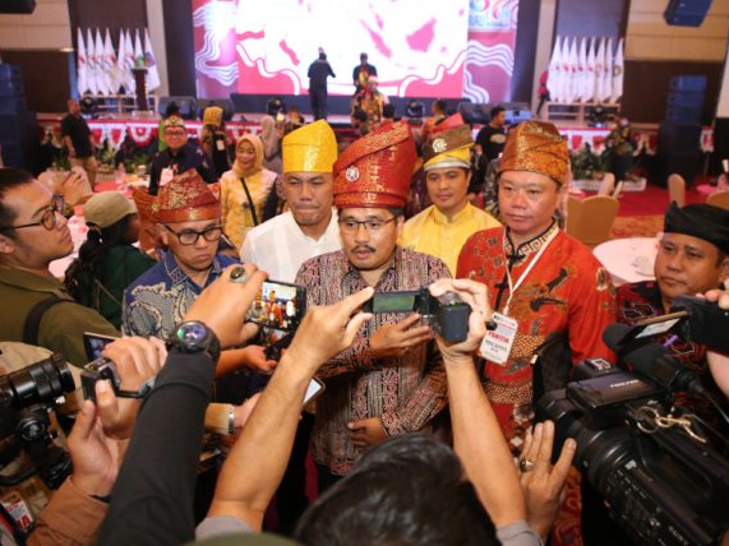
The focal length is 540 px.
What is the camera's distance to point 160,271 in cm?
206

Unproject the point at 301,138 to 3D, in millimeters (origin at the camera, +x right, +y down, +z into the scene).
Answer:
(-298, -643, 2563)

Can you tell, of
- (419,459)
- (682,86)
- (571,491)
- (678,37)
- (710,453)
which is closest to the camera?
(419,459)

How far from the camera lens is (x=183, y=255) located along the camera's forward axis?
6.65ft

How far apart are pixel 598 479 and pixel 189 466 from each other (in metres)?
0.82

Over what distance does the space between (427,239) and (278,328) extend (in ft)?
6.11

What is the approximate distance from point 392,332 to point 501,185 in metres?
0.99

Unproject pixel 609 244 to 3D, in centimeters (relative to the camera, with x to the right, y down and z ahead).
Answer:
(201, -24, 438)

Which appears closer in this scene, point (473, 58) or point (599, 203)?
point (599, 203)

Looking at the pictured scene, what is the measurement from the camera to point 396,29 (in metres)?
13.1

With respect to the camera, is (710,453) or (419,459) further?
(710,453)

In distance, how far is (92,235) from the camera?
257 cm

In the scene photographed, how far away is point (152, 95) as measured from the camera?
1286 cm

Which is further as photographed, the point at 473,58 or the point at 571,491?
the point at 473,58

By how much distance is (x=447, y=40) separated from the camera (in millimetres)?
13217

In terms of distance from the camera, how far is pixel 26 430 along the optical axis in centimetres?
114

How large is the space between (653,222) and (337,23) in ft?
28.9

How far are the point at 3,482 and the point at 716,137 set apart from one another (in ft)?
46.6

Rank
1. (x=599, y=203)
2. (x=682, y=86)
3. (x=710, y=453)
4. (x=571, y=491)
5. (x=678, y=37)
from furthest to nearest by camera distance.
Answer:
(x=678, y=37) > (x=682, y=86) > (x=599, y=203) > (x=571, y=491) > (x=710, y=453)

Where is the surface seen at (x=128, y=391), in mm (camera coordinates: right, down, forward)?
(-448, 224, 1021)

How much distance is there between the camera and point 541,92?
41.1ft

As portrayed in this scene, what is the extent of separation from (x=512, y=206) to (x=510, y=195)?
5 centimetres

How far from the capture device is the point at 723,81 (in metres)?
11.2
